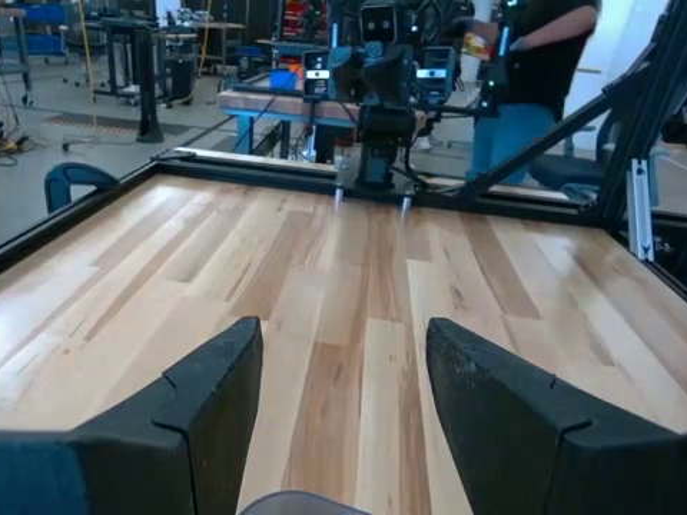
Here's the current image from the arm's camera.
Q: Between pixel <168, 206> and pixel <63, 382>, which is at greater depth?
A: pixel <168, 206>
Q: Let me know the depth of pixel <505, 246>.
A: 63.9 cm
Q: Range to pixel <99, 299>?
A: 41.6 cm
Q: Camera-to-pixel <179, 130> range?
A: 454.2 cm
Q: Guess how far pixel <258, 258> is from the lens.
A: 52.8 cm
